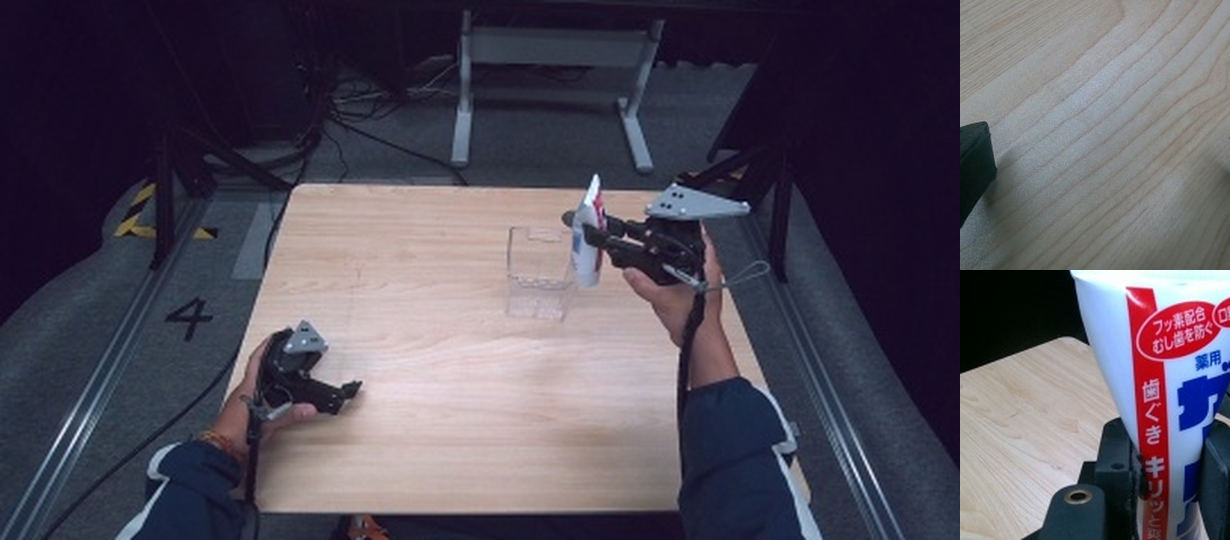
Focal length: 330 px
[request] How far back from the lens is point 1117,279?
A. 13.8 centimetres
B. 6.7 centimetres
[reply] B.
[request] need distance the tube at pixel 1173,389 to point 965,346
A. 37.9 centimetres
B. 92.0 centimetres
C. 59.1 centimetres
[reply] B.
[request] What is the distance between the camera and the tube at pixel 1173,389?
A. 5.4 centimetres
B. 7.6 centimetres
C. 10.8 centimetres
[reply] B.
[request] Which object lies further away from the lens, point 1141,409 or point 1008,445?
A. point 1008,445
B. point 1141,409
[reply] A.
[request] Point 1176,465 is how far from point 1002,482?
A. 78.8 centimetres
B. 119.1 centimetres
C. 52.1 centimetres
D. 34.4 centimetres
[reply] D.
